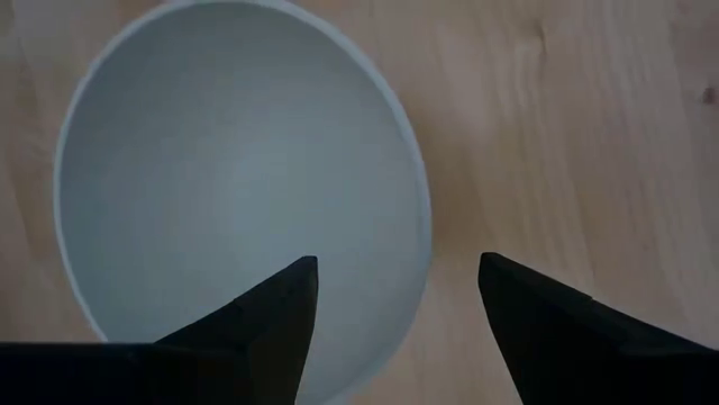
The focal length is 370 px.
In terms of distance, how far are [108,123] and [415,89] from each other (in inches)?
5.17

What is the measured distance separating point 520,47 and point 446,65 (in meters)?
0.03

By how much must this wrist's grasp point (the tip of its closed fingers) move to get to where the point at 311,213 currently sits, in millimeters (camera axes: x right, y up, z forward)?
(-36, 13, 71)

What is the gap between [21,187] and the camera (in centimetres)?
25.0

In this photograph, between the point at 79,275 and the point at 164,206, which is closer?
the point at 79,275

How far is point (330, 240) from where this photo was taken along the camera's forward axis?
17.8cm

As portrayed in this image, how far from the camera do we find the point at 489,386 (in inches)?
6.82

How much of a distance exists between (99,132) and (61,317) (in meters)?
0.18

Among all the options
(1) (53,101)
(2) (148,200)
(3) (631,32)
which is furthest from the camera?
(1) (53,101)

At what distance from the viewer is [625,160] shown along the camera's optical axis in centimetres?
14.8

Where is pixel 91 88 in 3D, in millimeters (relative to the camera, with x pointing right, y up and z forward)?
(-103, 44, 137)

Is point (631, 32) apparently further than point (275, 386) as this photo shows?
Yes

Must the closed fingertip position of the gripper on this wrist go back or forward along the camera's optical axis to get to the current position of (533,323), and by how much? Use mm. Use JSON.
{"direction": "back", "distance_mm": 33}

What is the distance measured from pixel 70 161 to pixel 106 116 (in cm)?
2.3

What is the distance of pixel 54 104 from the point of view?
0.23 metres

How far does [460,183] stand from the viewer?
16.7 cm

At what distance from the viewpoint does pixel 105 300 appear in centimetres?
15.0

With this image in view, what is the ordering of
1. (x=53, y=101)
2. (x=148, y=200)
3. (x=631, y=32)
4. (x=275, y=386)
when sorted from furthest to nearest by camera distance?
1. (x=53, y=101)
2. (x=148, y=200)
3. (x=631, y=32)
4. (x=275, y=386)

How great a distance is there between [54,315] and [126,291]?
0.16m

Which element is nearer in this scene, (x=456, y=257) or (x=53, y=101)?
(x=456, y=257)

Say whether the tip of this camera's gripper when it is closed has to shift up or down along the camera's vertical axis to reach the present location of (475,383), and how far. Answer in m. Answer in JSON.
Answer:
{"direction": "down", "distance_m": 0.068}

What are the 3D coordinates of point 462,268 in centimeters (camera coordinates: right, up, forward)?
(4.7, -3.1, 17.1)

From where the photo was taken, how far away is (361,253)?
170mm

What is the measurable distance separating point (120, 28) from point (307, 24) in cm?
16.2

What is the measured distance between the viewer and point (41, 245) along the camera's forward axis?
0.25 metres

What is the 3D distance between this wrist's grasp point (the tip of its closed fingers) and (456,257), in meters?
0.07

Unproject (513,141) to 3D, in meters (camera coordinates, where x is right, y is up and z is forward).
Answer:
(0.066, 0.027, 0.159)
